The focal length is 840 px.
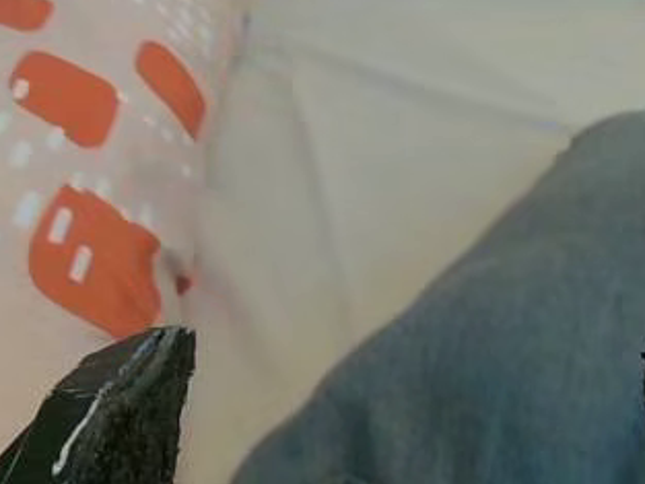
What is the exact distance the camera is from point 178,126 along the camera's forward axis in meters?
0.451

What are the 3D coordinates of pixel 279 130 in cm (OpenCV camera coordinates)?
(-3.1, -7.9, 59.7)

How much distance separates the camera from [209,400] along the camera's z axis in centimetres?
40.3

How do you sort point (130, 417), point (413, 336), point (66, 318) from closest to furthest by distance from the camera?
point (130, 417), point (413, 336), point (66, 318)

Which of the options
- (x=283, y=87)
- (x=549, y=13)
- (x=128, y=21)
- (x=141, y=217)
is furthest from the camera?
(x=549, y=13)

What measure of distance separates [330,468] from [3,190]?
0.595 ft

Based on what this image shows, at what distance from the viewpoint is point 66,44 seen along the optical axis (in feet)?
1.395

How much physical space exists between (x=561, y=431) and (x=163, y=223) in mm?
237

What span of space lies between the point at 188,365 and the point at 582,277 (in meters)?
0.161

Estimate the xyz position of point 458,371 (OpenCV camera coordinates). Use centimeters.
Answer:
(3.6, 3.5, 22.8)

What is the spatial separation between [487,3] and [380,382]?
2.129 feet

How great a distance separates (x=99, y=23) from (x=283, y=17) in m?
0.328

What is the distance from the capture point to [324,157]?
571 mm

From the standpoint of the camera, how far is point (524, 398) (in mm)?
216

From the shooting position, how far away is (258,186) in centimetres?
54.3

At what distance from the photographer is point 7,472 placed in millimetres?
79

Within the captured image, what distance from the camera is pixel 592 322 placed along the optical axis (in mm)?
229

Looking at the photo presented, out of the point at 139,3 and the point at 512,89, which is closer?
the point at 139,3

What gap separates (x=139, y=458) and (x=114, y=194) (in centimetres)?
29.1

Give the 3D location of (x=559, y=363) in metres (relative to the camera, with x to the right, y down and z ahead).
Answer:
(0.061, 0.031, 0.220)

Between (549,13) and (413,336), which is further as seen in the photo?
(549,13)

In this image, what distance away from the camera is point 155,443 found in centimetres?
10.1

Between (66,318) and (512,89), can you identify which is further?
(512,89)
